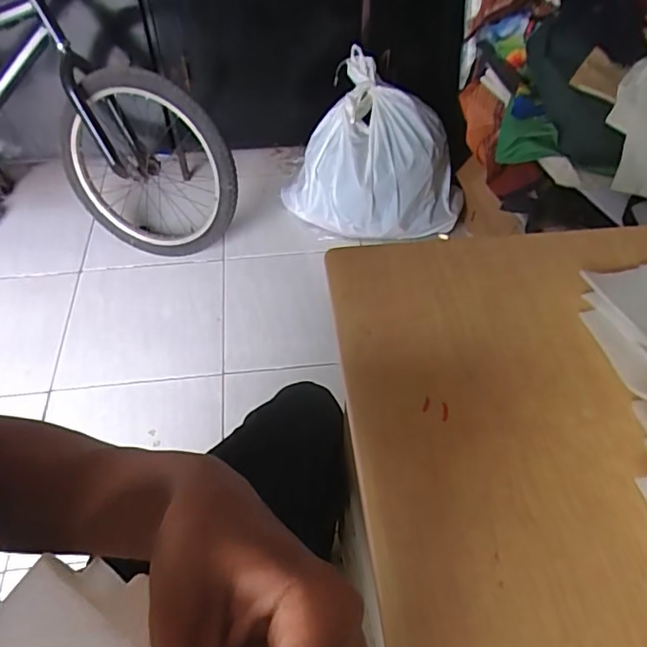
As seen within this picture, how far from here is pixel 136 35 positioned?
137.0 centimetres

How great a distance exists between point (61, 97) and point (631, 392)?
1.316m

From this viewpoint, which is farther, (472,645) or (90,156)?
(90,156)

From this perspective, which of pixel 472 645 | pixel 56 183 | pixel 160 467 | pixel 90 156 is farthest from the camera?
pixel 56 183

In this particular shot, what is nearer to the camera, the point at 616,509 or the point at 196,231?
the point at 616,509

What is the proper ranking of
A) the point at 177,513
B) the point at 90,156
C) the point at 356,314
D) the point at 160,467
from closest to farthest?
the point at 177,513, the point at 160,467, the point at 356,314, the point at 90,156

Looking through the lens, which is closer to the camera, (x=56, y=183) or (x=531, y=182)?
(x=531, y=182)

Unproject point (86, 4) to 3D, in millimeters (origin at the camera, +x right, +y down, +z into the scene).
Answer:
(-544, -731, 1222)

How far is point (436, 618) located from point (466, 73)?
4.604ft

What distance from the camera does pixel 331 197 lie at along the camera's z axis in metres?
1.473

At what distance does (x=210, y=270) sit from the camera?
1.508 metres

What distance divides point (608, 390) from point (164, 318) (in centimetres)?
124.6

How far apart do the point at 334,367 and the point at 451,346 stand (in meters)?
0.922

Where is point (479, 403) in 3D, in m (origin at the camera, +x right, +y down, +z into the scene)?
(0.106, 0.054, 0.360)

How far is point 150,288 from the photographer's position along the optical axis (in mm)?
1481

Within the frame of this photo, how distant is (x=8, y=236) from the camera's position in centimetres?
161.9

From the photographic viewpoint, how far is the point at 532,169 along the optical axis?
1.087 m

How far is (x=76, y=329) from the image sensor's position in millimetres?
1491

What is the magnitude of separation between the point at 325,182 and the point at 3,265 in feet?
3.280

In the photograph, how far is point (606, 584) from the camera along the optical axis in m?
0.287

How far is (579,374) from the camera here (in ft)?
1.226

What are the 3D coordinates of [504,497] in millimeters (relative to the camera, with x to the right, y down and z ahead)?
(109, 105, 319)

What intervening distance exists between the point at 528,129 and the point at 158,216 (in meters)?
0.988
